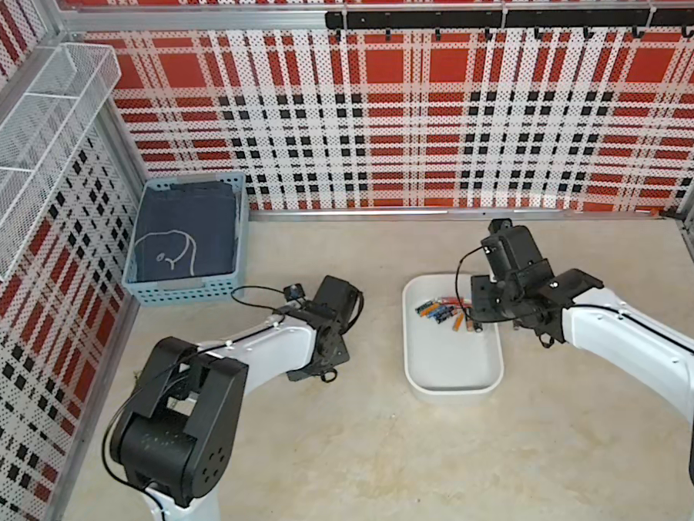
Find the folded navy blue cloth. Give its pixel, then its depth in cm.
(184, 232), 109.5 cm
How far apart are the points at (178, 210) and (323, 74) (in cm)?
42.2
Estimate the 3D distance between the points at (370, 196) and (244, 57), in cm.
40.8
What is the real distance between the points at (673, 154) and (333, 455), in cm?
89.5
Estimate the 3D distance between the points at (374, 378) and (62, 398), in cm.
52.0
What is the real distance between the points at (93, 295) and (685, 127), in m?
1.183
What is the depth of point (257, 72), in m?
1.021
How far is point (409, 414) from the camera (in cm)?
94.2
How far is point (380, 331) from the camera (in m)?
1.054
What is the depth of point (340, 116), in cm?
110.2
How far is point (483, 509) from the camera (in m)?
0.847
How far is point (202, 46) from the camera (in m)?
0.974
